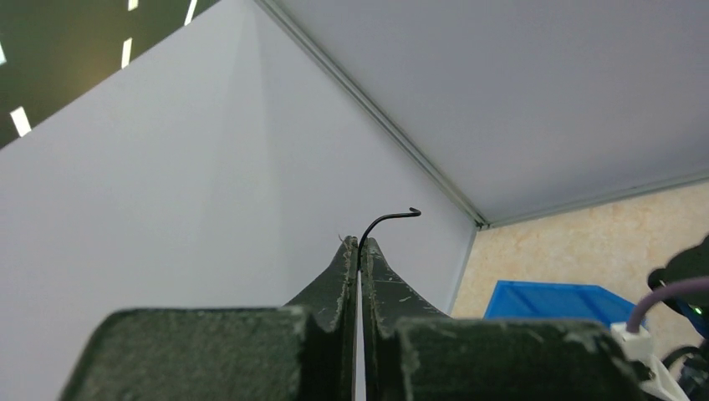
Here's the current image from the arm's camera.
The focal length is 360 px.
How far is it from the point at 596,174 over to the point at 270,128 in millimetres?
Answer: 784 mm
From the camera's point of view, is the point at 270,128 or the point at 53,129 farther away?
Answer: the point at 270,128
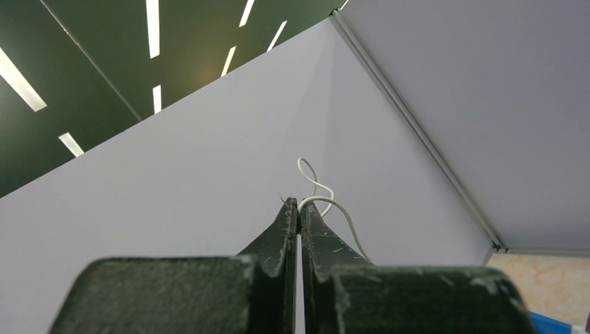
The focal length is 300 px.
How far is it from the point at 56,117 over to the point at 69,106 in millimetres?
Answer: 129 mm
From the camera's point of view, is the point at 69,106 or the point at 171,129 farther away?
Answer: the point at 69,106
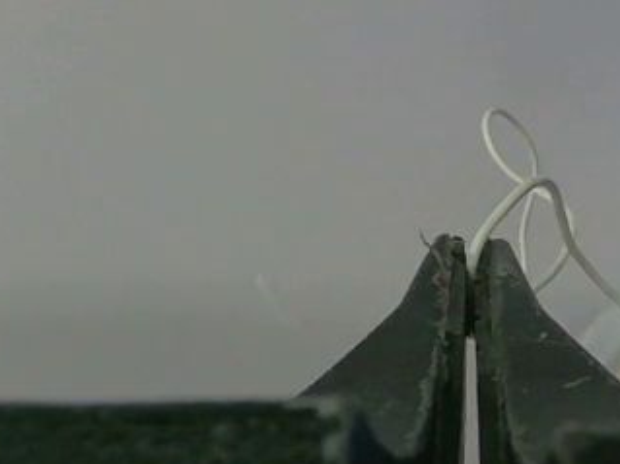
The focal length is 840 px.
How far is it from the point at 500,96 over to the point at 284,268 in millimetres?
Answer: 174 mm
